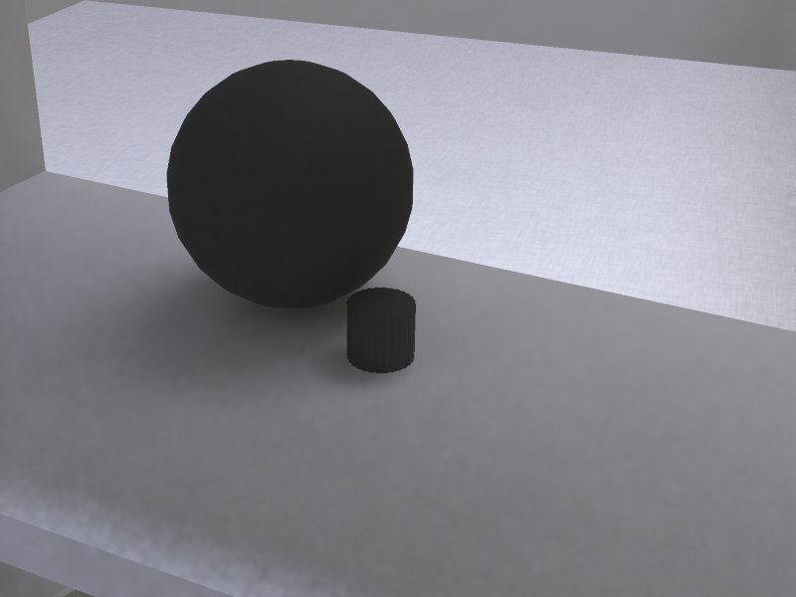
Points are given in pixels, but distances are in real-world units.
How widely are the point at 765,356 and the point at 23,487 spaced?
0.19m

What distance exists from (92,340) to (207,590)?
10.6 cm

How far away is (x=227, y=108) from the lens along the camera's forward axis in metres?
0.30

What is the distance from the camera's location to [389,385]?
302mm

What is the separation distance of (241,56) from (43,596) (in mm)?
1007

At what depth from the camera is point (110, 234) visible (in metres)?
0.38

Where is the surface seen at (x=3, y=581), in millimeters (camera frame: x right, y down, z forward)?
(-148, 106, 456)

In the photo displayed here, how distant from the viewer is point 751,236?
0.97 meters

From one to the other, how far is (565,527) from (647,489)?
0.079 feet

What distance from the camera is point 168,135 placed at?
3.799 ft

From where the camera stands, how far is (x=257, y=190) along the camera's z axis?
0.976ft

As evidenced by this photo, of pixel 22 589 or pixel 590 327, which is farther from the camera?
pixel 22 589

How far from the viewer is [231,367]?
309mm

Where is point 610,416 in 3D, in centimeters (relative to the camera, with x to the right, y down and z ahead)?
(5.1, 2.8, 29.1)

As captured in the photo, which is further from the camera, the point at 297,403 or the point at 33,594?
the point at 33,594

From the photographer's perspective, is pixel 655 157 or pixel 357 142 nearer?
pixel 357 142

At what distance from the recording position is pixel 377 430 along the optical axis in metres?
0.28
